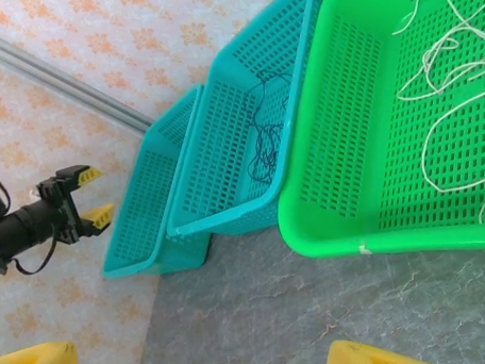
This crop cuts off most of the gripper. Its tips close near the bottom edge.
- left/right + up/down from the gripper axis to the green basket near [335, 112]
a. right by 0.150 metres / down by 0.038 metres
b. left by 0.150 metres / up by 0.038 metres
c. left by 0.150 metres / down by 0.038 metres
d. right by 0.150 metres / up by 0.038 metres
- a
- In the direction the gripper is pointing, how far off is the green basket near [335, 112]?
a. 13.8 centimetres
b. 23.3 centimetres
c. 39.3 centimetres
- c
